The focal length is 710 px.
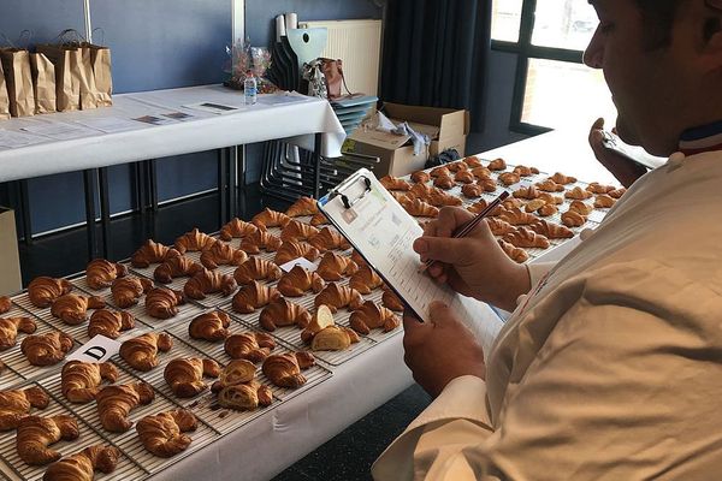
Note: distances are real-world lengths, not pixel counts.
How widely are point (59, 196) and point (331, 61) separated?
1.72 meters

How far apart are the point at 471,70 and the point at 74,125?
3296mm

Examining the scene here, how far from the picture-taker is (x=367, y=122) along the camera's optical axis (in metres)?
5.02

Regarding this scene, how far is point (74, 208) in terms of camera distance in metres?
3.83

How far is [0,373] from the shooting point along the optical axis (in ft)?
4.09

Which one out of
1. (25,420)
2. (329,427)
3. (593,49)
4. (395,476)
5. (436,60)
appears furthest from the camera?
(436,60)

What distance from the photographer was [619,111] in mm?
673

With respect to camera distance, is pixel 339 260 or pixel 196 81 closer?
pixel 339 260

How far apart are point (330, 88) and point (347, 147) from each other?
0.60 meters

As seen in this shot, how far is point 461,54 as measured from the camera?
5.37m

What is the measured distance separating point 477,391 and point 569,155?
8.50ft

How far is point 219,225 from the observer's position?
13.2ft

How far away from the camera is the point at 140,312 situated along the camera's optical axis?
1.48 metres

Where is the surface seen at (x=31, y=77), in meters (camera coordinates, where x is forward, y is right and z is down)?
(3.05, -1.41, -0.70)

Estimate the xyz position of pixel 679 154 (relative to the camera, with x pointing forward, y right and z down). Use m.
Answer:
(0.64, 0.28, -0.08)

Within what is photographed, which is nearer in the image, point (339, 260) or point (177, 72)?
point (339, 260)

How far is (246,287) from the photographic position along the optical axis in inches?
60.6

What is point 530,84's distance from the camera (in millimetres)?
5543

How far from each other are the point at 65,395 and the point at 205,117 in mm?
2295

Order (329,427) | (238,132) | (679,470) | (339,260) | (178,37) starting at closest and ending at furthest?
(679,470) → (329,427) → (339,260) → (238,132) → (178,37)

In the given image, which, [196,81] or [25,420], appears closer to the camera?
[25,420]

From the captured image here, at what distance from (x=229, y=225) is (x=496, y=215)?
34.6 inches

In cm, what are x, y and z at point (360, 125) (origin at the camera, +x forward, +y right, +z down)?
(498, 0, -80)
